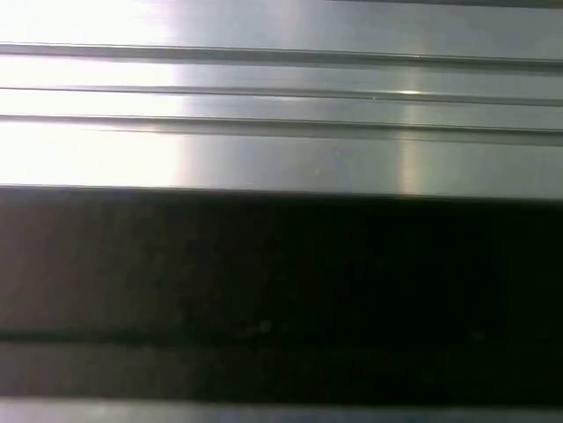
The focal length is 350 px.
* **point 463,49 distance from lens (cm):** 19
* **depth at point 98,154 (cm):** 20
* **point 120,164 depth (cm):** 20
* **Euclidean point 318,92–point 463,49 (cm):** 8
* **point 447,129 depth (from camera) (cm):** 19
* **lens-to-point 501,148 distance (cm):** 19
